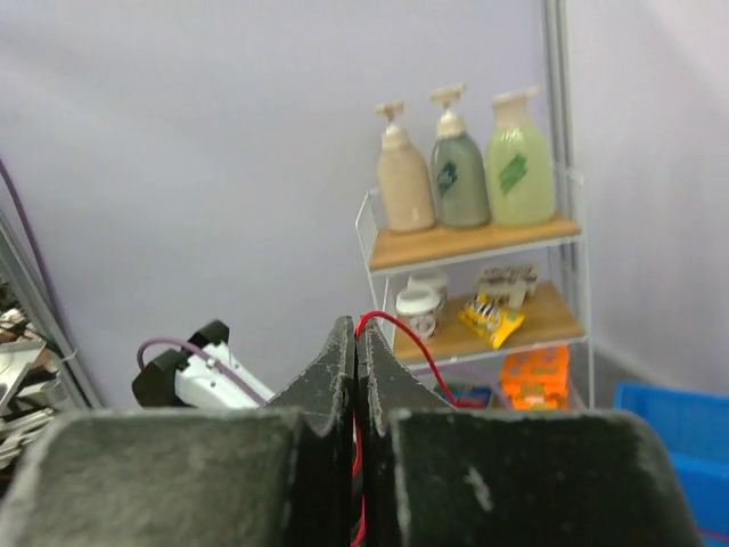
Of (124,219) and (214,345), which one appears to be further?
(124,219)

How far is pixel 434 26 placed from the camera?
2.422ft

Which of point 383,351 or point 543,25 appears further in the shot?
point 543,25

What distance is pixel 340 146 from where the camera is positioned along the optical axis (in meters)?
0.78

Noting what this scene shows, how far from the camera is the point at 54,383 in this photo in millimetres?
781

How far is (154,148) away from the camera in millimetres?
749

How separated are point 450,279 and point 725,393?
1.643 feet

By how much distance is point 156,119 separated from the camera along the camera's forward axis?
2.413 ft

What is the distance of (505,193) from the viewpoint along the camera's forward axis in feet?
2.07

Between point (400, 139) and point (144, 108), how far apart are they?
426 millimetres

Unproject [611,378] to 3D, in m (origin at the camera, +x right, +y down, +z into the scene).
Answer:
(0.517, 0.218, 0.919)

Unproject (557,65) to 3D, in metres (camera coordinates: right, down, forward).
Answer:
(0.333, -0.357, 0.754)

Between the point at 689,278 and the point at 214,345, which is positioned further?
the point at 689,278

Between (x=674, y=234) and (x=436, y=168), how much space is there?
17.17 inches

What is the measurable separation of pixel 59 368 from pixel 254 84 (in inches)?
23.85

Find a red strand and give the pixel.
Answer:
(402,326)

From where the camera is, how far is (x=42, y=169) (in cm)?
74.0

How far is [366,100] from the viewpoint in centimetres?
76.5
